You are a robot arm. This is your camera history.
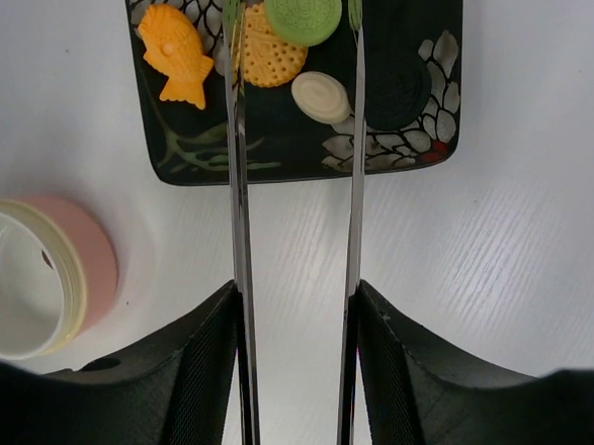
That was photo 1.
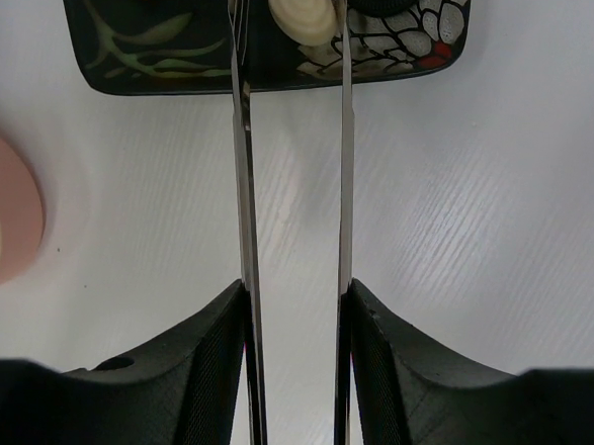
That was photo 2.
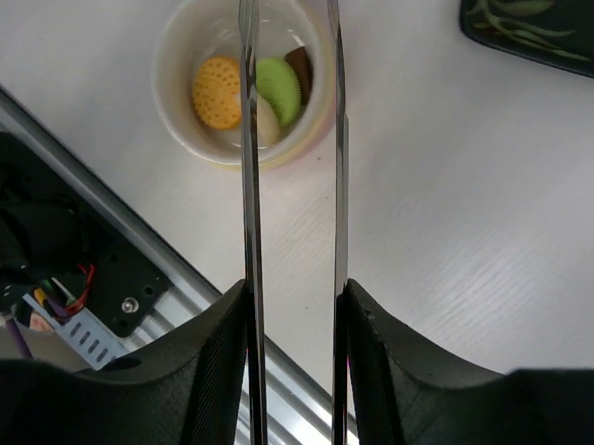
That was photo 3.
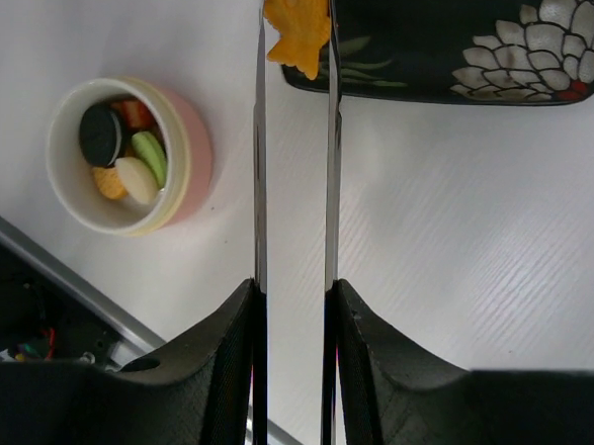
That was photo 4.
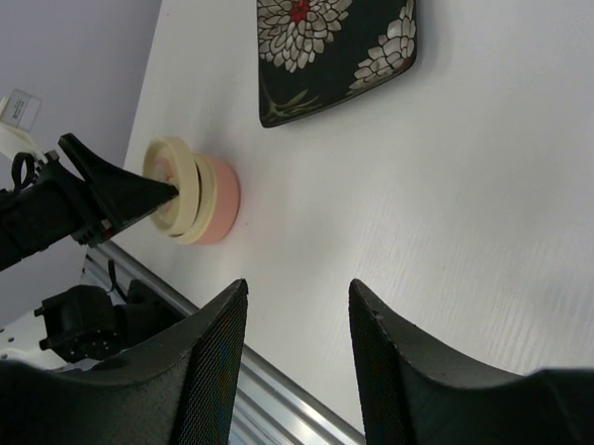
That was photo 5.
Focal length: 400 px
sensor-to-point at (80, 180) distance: 15.1 inches
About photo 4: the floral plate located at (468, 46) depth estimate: 9.7 inches
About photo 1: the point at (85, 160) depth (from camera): 11.8 inches
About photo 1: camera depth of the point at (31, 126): 11.9 inches
